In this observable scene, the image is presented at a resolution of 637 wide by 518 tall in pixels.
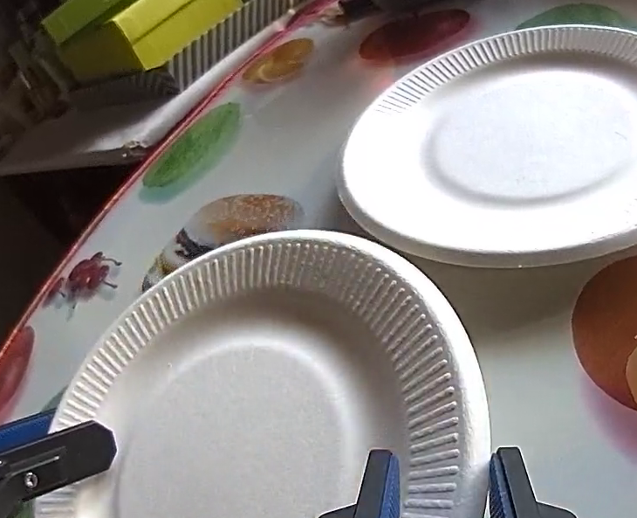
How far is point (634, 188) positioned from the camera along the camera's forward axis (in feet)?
0.558

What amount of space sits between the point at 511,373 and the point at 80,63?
67.9 cm

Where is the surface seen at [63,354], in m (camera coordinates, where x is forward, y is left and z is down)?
(0.287, 0.152, 0.050)

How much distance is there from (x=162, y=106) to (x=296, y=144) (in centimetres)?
26.6

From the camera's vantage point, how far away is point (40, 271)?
1.080 metres

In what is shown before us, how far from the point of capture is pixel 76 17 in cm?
50.1

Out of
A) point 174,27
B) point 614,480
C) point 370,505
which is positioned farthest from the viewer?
point 174,27

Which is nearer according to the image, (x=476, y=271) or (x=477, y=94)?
(x=476, y=271)

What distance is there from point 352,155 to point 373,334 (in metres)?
0.110

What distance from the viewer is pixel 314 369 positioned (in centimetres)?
17.0

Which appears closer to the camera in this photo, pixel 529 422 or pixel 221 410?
pixel 529 422

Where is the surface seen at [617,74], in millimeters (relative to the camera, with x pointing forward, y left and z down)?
(221, -138, -95)

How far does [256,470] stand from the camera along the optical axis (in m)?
0.161

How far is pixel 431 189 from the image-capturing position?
22.0cm

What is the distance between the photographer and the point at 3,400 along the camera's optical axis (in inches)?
11.61

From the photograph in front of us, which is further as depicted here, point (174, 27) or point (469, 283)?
point (174, 27)

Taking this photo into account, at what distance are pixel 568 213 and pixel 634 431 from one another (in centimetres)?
8.5

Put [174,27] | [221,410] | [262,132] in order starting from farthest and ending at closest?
[174,27], [262,132], [221,410]

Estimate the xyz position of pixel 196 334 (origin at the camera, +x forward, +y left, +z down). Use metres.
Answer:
(0.200, 0.047, 0.027)

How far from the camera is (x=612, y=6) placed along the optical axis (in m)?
0.294

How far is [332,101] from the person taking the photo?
0.335 meters

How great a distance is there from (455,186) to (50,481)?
0.191 m

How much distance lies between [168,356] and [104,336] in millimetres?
30
